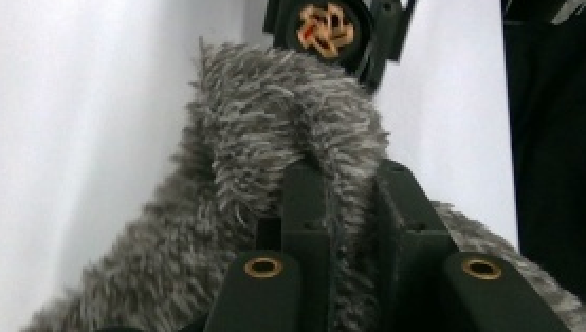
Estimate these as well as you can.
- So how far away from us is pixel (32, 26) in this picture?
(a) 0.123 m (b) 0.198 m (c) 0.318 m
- (b)
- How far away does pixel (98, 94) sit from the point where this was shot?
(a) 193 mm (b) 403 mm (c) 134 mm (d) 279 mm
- (a)
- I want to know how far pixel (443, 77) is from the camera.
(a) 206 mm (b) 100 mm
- (a)
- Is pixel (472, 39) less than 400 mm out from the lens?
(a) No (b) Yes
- (b)
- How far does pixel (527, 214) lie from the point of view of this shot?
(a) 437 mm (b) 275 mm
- (b)
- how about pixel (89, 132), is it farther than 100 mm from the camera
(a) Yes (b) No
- (a)
